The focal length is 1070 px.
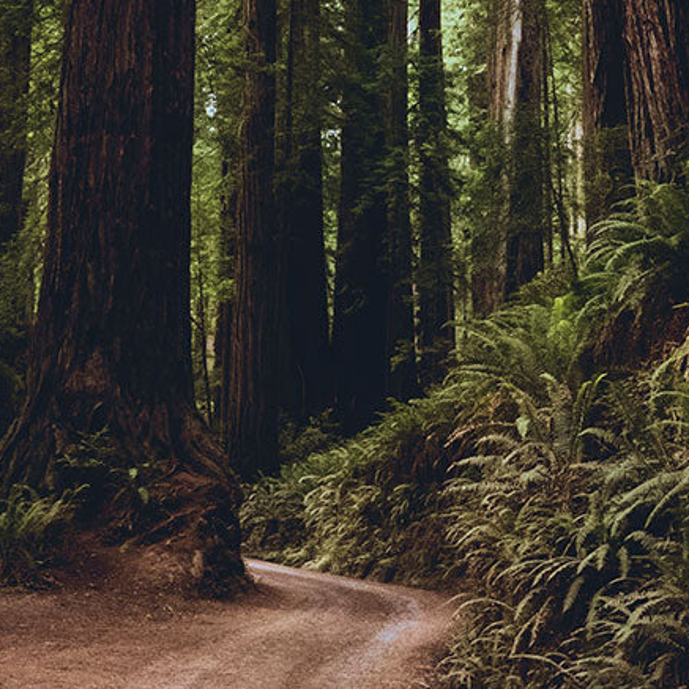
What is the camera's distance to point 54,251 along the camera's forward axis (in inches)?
326

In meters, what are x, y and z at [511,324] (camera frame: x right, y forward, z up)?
(1.46, 9.71, 0.19)

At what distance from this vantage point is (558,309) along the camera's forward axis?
8138mm

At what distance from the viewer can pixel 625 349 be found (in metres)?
7.14

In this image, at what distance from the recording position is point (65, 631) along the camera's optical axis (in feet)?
21.2

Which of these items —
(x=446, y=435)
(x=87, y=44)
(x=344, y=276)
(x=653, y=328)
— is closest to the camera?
(x=653, y=328)

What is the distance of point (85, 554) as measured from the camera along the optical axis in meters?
7.70

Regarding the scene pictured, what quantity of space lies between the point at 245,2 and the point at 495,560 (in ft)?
40.7

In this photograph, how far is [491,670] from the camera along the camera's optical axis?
5537mm

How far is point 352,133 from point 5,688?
14.3 metres

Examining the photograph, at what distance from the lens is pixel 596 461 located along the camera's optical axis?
605cm

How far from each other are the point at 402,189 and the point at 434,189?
130 centimetres

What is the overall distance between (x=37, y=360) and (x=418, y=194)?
11.6 m

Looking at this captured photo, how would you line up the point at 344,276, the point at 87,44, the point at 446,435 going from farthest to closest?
1. the point at 344,276
2. the point at 446,435
3. the point at 87,44

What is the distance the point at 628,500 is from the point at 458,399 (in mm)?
4598

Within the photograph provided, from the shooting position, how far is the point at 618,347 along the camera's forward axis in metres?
7.19

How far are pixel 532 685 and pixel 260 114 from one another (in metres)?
12.5

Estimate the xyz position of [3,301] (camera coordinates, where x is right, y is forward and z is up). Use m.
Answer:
(-4.63, 14.23, 0.57)

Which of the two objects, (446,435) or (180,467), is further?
(446,435)

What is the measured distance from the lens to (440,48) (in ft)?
66.5

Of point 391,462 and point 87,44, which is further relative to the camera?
point 391,462

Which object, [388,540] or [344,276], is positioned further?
[344,276]

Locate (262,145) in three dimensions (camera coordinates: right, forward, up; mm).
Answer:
(-1250, 16227, 3043)
